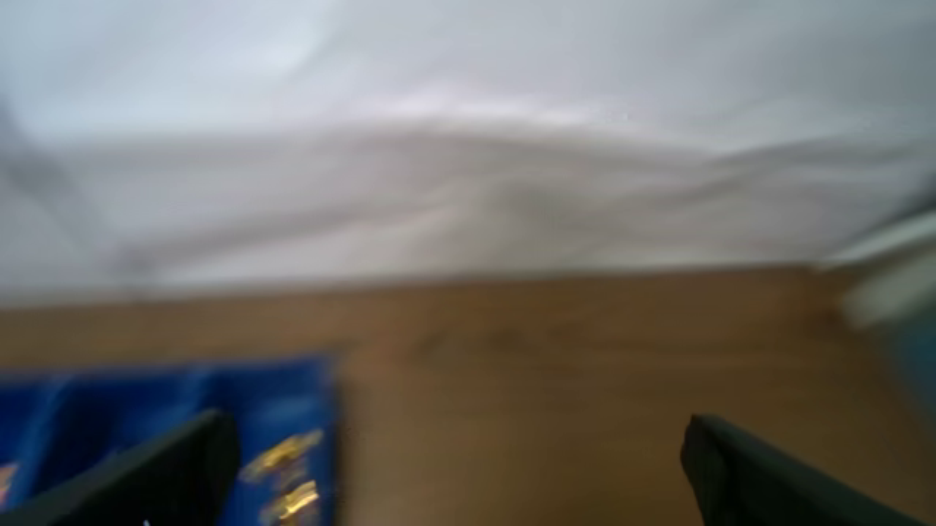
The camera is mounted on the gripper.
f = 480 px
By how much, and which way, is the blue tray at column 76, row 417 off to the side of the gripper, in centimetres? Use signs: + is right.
-28.7

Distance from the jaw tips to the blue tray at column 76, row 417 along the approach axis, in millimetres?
174

